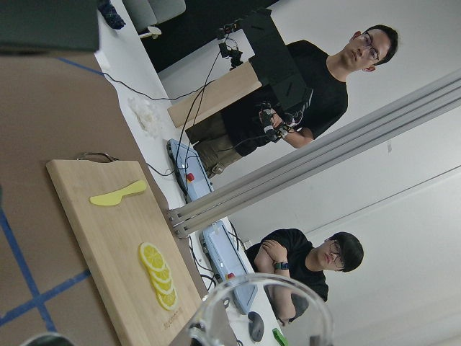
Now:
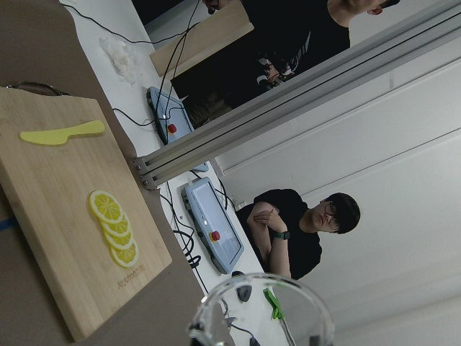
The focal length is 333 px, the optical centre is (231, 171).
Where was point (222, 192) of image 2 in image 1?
[233, 234]
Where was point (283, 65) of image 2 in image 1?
[288, 118]
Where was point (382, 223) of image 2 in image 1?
[385, 261]
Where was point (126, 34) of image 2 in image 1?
[148, 93]
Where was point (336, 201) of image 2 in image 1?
[340, 240]
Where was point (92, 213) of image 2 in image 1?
[142, 263]
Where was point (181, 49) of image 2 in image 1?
[199, 104]
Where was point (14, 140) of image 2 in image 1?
[86, 204]
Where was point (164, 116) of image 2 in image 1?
[183, 166]
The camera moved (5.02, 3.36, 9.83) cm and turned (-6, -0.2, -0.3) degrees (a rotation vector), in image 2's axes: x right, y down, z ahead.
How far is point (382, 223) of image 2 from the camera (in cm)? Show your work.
Same point in image 1: (385, 261)
Lens distortion: small
With the camera's turn undone = (385, 261) rotated by (6, 0.2, 0.3) degrees = (383, 225)
Parallax in y = 225 - 223 = 2 px, too small to triangulate
Estimated depth ≈ 242.1 cm
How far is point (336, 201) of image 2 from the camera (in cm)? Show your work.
Same point in image 1: (340, 240)
Lens distortion: small
With the camera's turn undone = (340, 240) rotated by (6, 0.2, 0.3) degrees = (339, 205)
Parallax in y = 205 - 201 = 4 px, too small to triangulate
Estimated depth ≈ 162.5 cm
